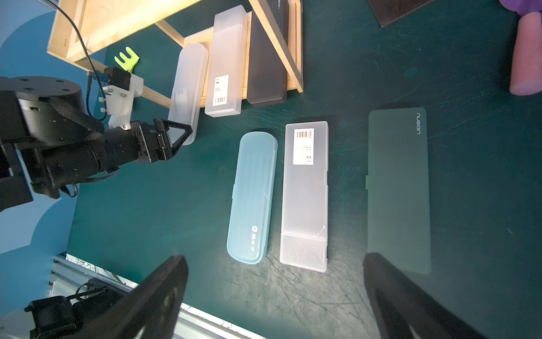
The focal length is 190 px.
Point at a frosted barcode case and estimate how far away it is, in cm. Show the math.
Pixel: (303, 233)
Opposite edges: (283, 195), (327, 196)
Span in the image = sqrt((327 - 283)**2 + (196 - 195)**2) = 44 px
True span ~ 7.0 cm
Distance = focal length * true span / span in the image = 190 * 7.0 / 44 = 30.2 cm
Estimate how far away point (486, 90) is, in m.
0.250
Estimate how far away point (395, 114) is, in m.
0.269
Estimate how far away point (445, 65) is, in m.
0.273
